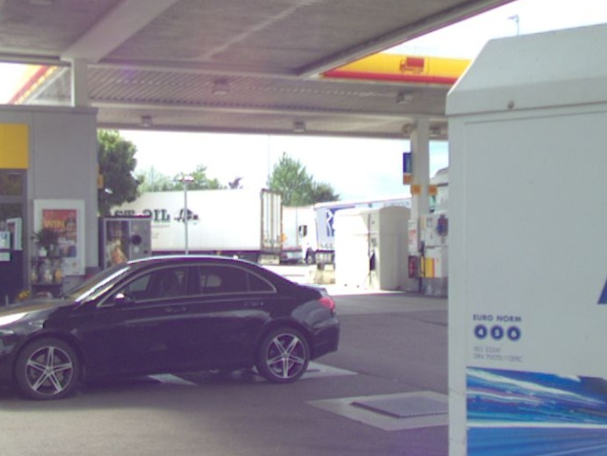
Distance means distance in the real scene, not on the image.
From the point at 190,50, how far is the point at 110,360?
8601 mm

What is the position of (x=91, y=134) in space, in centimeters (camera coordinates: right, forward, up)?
(-403, 1707, 172)

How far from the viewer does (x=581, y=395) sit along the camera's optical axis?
9.45 m

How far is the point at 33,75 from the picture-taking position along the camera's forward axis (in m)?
19.7

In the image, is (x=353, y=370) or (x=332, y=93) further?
(x=332, y=93)

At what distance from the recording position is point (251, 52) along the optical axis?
17.4 m

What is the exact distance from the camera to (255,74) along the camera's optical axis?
19077mm

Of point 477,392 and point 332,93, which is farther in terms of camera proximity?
point 332,93

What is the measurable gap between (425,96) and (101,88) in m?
8.14

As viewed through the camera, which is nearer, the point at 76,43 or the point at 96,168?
the point at 76,43

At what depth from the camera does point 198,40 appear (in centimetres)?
1614

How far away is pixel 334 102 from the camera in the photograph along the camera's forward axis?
23797 mm

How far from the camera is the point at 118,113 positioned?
24.4 metres

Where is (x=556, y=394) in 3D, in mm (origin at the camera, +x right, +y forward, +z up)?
(2576, 9676, -1657)

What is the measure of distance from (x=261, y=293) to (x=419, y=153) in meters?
16.6

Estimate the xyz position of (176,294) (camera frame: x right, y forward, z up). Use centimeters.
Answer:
(-154, 1098, -78)

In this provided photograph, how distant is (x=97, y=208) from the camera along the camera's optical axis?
17093mm

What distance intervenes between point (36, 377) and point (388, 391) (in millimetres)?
3743

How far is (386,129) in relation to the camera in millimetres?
30001

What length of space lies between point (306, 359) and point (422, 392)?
57.4 inches

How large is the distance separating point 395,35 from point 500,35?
12.8m

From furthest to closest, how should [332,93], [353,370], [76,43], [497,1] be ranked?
[332,93] → [76,43] → [353,370] → [497,1]

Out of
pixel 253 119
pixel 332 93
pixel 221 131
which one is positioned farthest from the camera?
pixel 221 131
